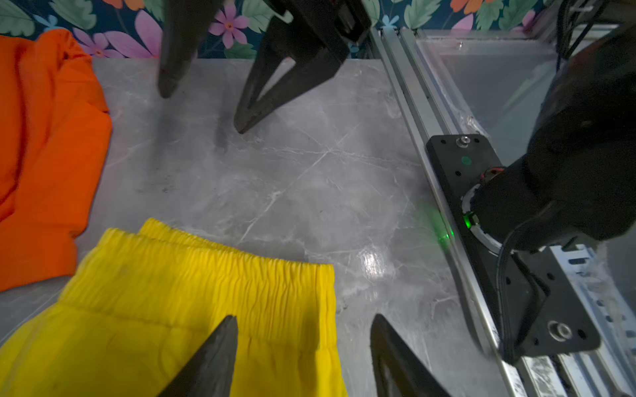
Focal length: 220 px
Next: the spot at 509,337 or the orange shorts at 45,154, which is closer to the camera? The closer one is the spot at 509,337.
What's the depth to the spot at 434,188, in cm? About 23.3 cm.
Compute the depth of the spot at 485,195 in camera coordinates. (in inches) Close to 7.4 in.
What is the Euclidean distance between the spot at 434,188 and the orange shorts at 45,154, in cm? That's roughly 36.8 cm.
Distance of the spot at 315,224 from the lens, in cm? About 20.8 cm.
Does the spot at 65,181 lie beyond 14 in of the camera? Nope
